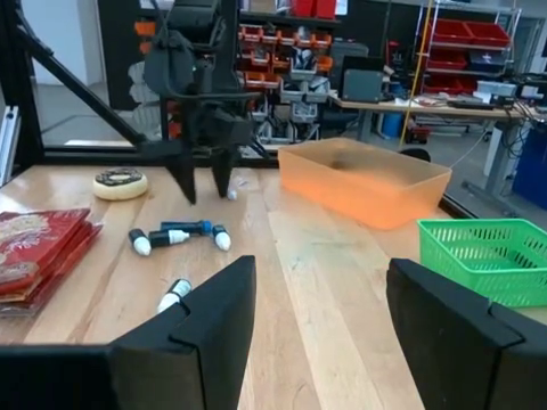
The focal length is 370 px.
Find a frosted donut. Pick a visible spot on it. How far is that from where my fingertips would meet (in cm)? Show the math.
Where the fingertips would meet: pixel (319, 270), depth: about 10.9 cm
Frosted donut: pixel (121, 182), depth: about 57.8 cm
Ahead = object depth - fingertip depth = 57.8 - 10.9 = 46.9 cm
Right of the fingertips: about -26.6 cm
Down from the fingertips: about -5.8 cm
Straight-line distance = sqrt(ahead^2 + right^2 + down^2) = sqrt(46.9^2 + (-26.6)^2 + (-5.8)^2) = 54.2 cm
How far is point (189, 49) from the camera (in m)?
0.45
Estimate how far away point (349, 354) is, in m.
0.32
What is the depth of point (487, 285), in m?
0.36
